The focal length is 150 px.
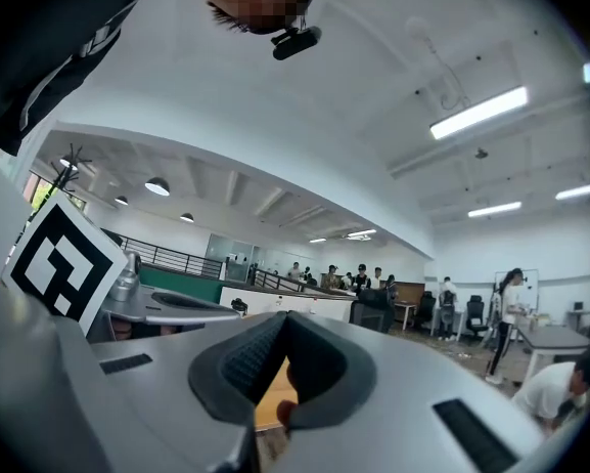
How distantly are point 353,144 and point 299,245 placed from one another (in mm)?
4413

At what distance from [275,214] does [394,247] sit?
14.396ft

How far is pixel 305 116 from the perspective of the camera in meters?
1.868

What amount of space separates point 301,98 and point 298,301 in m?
2.709

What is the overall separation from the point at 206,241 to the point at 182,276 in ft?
17.375

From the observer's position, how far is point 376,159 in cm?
255.5

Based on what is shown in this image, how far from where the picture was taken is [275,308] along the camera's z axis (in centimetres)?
121.6

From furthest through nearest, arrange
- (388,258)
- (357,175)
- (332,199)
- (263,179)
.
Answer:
(388,258) → (357,175) → (332,199) → (263,179)

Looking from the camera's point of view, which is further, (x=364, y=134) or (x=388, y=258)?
(x=388, y=258)

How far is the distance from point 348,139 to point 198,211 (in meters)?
5.518

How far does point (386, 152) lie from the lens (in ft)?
7.938

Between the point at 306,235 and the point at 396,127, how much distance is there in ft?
15.521

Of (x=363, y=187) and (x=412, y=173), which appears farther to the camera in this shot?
(x=412, y=173)

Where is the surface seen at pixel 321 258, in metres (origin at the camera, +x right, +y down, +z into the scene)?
(1.050, 0.864, 5.997)

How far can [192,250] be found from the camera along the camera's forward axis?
17.444 feet

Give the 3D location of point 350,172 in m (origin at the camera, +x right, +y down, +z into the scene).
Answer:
(0.828, -0.950, 2.148)

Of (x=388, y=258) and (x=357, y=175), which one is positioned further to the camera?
(x=388, y=258)

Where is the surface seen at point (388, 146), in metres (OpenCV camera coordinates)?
(1.667, -1.584, 2.306)

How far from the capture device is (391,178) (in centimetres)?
272.3

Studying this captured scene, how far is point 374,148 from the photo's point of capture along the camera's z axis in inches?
96.01

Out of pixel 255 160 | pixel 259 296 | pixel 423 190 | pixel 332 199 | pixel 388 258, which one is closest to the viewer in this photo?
pixel 259 296

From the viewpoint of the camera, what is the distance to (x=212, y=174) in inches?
155.71

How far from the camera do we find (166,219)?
4871 millimetres
